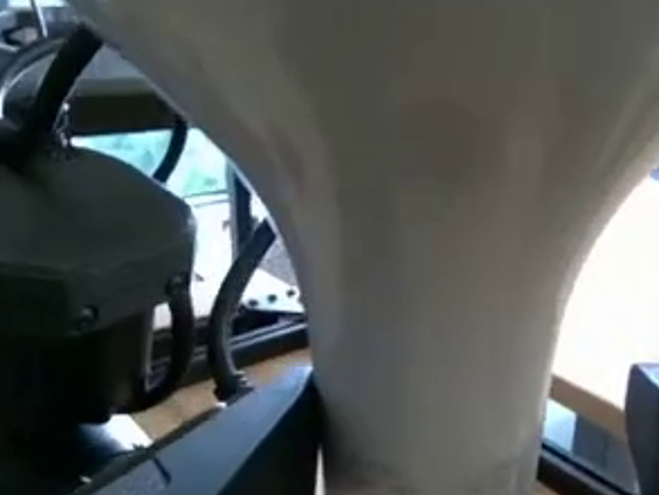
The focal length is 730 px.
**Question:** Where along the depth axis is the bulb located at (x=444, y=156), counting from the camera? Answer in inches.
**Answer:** ~2.5 inches

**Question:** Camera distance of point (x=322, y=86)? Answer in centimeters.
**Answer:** ~6.3 centimeters

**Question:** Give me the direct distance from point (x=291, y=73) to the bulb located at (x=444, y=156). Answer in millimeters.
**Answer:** ~15 millimeters

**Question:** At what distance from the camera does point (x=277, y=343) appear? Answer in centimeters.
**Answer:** ~63.1 centimeters

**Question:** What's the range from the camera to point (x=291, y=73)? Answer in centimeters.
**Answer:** ~6.3 centimeters

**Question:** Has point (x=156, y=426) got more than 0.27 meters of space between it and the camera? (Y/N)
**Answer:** Y

